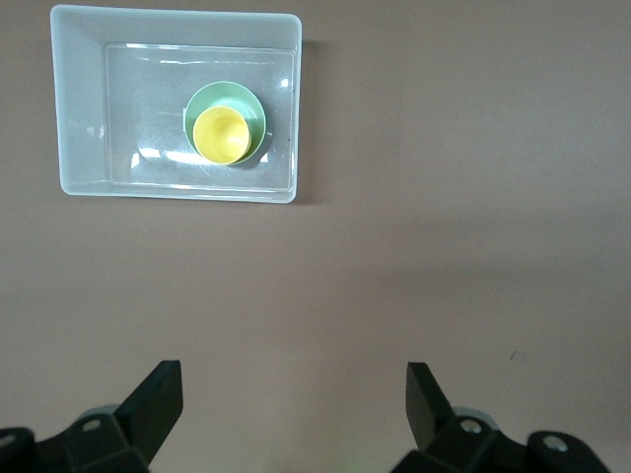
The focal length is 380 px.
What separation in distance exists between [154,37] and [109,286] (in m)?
0.398

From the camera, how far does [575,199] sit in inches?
24.34

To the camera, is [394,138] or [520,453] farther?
[394,138]

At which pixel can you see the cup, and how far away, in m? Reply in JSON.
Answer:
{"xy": [221, 136], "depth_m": 0.540}

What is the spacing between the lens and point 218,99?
583 mm

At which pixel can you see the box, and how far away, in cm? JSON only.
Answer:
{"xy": [82, 107], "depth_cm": 54.9}

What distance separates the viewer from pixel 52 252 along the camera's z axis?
2.054 feet

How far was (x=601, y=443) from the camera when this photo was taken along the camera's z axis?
0.682 metres

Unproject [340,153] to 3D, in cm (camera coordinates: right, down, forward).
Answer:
(3.5, -13.9, 60.6)

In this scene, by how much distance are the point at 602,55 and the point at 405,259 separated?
0.436m

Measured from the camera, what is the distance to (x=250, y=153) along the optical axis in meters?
0.574

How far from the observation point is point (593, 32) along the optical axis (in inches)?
22.88

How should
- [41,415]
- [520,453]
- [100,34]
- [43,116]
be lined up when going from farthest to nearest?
[41,415] > [43,116] > [100,34] > [520,453]

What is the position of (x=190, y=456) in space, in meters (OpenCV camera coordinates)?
(-0.230, 0.389, 0.682)

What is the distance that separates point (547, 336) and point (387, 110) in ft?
1.540

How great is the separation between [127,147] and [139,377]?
0.391 metres

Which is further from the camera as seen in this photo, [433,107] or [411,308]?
[411,308]

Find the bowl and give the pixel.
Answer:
(205, 101)

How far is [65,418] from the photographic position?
2.197ft

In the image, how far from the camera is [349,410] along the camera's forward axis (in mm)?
670
